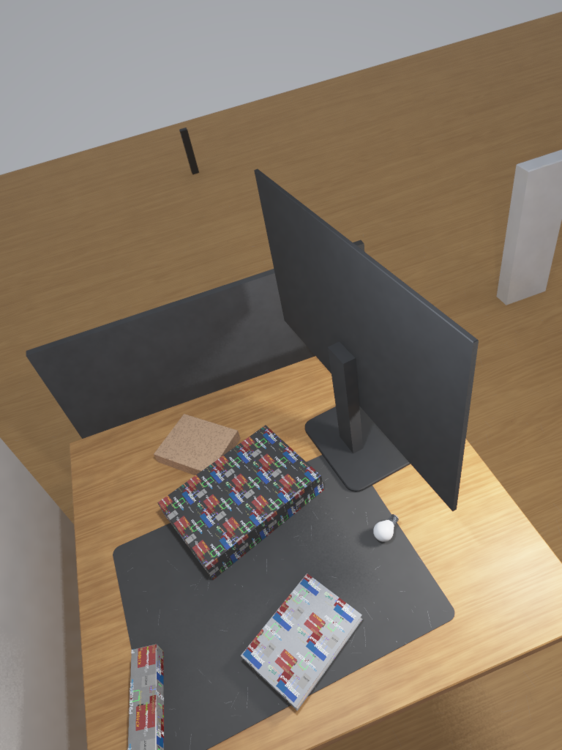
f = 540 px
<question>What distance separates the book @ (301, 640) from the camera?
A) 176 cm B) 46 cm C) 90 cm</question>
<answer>C</answer>
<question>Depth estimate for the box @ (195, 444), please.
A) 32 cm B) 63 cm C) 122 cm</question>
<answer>C</answer>
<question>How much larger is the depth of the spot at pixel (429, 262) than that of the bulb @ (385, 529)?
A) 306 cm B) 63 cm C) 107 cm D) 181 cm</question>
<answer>D</answer>
